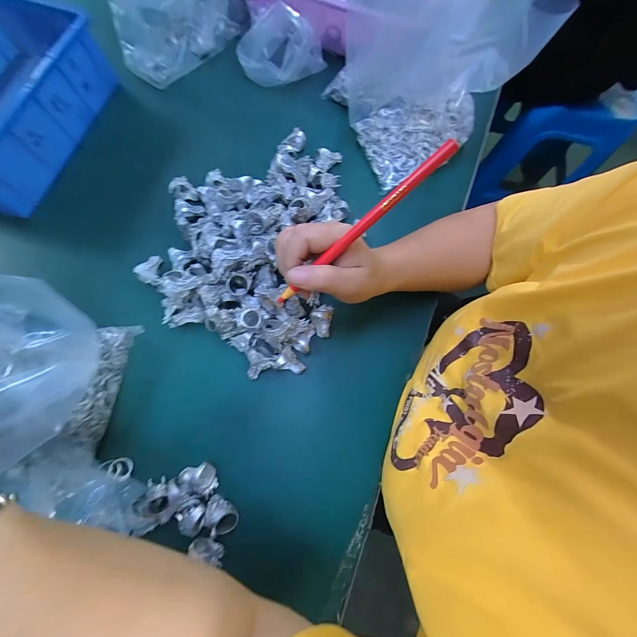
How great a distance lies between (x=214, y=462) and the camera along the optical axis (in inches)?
12.12

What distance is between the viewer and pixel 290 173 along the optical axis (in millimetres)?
390

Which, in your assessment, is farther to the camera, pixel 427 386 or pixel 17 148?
pixel 17 148

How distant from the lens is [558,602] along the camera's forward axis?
0.10 meters

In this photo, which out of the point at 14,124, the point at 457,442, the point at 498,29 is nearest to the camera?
the point at 457,442

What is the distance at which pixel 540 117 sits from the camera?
71.9 centimetres

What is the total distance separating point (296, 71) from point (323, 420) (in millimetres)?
508

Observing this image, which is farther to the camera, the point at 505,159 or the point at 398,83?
the point at 505,159

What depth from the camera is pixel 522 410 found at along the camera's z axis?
17.6 centimetres

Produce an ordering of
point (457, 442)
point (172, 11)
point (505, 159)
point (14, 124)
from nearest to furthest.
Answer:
point (457, 442), point (14, 124), point (172, 11), point (505, 159)

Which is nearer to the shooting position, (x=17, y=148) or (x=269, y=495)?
(x=269, y=495)

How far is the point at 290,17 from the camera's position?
0.38m

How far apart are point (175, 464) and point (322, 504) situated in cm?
17.0

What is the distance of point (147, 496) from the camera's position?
28.5 cm

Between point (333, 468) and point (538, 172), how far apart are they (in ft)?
4.32

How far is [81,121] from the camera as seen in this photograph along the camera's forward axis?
404 millimetres

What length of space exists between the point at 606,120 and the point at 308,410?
1029 millimetres

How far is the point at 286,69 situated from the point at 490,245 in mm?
400

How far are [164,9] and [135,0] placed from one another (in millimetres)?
38

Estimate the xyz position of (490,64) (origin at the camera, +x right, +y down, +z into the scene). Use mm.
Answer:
(181, -267, 286)

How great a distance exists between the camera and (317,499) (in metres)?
0.30

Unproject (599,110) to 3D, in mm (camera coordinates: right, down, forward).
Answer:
(697, -515, 676)

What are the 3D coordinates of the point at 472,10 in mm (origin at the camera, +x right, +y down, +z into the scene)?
(143, -286, 253)
